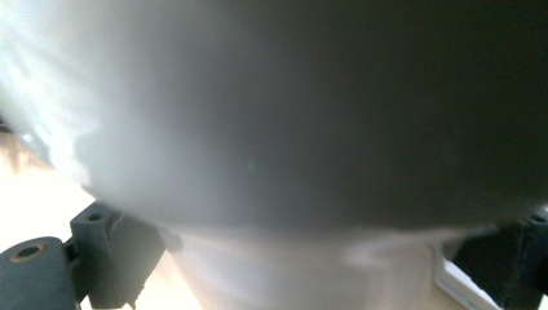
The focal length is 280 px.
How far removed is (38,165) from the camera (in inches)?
10.67

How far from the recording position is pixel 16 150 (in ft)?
0.965

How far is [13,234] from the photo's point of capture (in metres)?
0.206

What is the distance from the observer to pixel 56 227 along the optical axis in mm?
209

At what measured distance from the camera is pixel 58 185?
0.247 meters

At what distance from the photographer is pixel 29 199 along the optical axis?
9.23 inches

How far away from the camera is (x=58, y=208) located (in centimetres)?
22.4

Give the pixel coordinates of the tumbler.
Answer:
(272, 129)
